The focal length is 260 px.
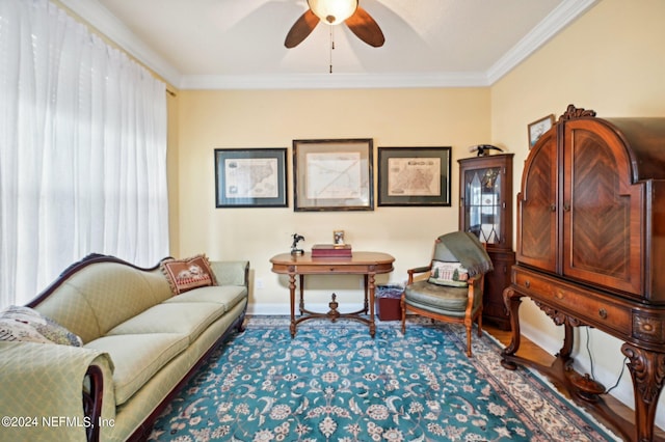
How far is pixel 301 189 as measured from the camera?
3.19 meters

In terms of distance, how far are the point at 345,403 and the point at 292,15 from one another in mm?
2930

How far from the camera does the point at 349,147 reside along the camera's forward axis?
3.16m

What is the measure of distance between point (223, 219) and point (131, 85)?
1554mm

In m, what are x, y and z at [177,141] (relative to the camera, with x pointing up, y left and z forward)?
(0.96, 1.88, 3.17)

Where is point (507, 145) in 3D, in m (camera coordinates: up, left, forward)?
(0.83, -1.93, 2.89)

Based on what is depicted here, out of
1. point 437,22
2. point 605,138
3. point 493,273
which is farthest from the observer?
point 493,273

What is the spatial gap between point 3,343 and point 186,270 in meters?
1.55

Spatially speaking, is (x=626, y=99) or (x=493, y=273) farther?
(x=493, y=273)

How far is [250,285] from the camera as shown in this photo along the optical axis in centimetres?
324

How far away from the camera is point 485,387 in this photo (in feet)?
6.11

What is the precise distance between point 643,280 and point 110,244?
11.0ft

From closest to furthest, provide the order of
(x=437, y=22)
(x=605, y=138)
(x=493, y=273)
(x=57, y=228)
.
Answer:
1. (x=605, y=138)
2. (x=57, y=228)
3. (x=437, y=22)
4. (x=493, y=273)

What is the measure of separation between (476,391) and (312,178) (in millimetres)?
2509

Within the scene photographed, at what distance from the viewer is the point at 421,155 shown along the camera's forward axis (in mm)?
3166

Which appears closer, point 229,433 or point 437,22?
point 229,433

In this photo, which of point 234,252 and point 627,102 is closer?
point 627,102

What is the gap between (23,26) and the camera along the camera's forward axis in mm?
1507

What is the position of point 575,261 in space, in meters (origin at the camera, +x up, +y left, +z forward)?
(-0.24, -1.41, 1.53)

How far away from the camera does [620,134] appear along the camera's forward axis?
127 centimetres

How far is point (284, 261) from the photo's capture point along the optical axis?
8.57 ft

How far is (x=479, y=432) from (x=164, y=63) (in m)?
4.12

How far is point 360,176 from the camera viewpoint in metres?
3.18
